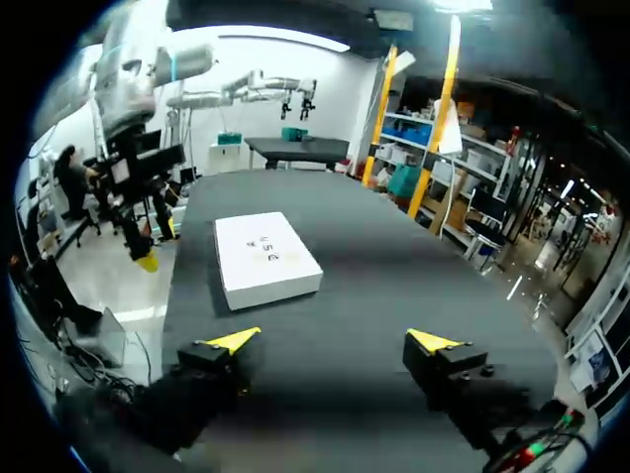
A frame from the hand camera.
Prompt: So how far away from us is the point at [476, 338] in this picture in meters?
Response: 0.252 m or so.

Prompt: Tell me how far into the scene the point at [249, 198] sits, measured from the camera. (Unit: meters)
Response: Maybe 0.601 m.

Prompt: How much distance separates the camera from the point at [232, 240] in meters?
Response: Maybe 0.339 m.

Prompt: Which is nearer in depth, the point at [365, 313] or the point at [348, 194]?
Response: the point at [365, 313]

Prompt: how much deeper in the frame is the point at [158, 289] than the point at [271, 286]
(Unit: meters)
Response: 0.825 m.

